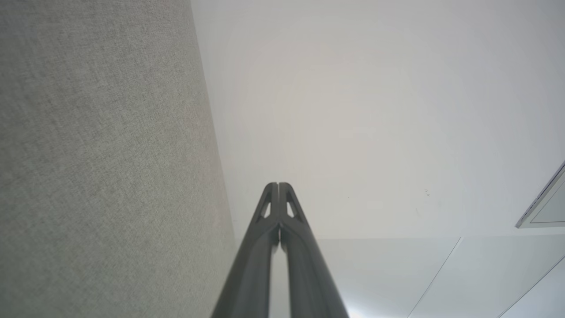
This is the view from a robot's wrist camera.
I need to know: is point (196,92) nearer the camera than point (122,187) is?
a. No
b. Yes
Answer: a
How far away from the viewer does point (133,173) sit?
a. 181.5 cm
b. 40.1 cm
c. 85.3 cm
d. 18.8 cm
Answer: d
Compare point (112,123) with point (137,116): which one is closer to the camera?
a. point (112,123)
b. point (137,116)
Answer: a
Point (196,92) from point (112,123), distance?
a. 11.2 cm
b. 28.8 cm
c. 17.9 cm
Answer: c
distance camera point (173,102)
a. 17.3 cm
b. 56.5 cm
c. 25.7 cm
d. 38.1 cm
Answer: c
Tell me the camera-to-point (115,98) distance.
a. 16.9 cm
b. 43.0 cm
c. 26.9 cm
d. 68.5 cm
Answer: a
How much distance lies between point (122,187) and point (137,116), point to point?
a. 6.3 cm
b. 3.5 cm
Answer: a
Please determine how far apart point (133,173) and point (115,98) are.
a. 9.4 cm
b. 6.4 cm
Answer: b
